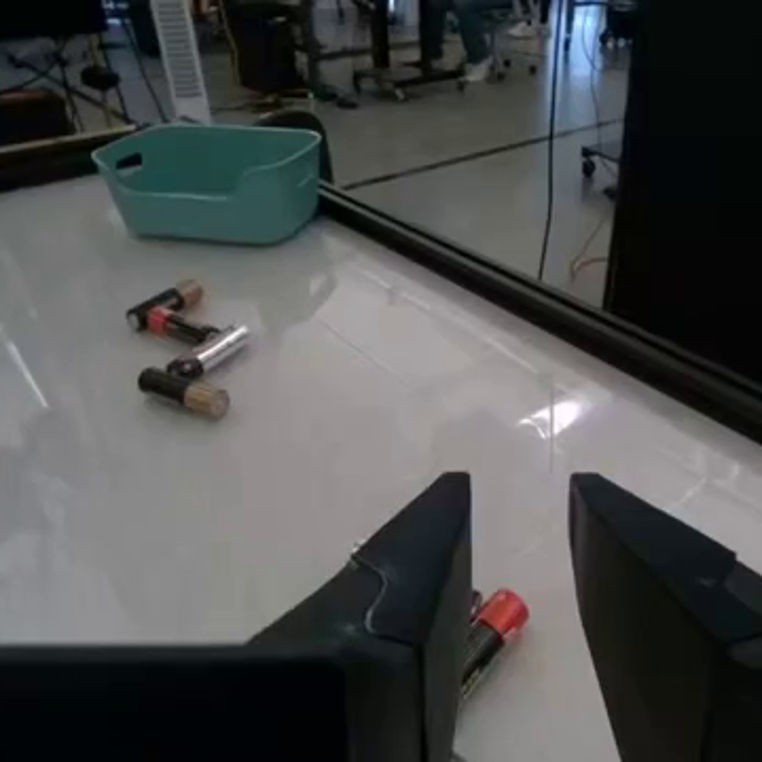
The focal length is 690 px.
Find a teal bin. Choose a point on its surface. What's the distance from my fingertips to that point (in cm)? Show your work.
Where the fingertips would meet: at (519, 502), depth ≈ 10.9 cm
Teal bin: at (180, 170), depth ≈ 56.8 cm
Forward = object depth - fingertip depth = 56.8 - 10.9 = 45.9 cm
Right of the fingertips ≈ -23.6 cm
Down from the fingertips ≈ -19.7 cm
Straight-line distance = sqrt(forward^2 + right^2 + down^2) = sqrt(45.9^2 + (-23.6)^2 + (-19.7)^2) = 55.2 cm
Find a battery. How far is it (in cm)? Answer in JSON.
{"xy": [189, 367], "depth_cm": 35.1}
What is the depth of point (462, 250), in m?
0.46
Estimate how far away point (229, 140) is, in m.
0.56
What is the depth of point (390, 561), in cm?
7.4
